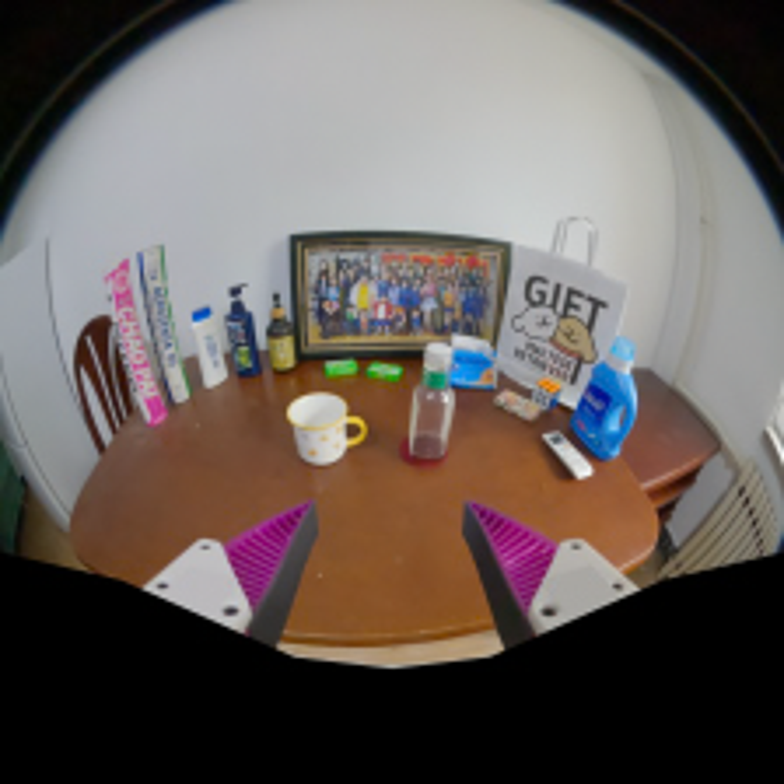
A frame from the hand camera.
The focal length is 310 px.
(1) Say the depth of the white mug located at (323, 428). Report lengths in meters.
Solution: 0.457 meters
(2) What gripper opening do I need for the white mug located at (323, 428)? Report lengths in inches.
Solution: 4.7 inches
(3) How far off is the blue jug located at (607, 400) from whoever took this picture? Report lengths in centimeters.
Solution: 49.6 centimeters
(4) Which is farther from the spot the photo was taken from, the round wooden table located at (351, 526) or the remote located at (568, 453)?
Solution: The remote
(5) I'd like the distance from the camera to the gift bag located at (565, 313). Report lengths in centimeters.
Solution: 60.7 centimeters
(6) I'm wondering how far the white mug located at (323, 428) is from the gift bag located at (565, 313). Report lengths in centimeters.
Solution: 57.3 centimeters
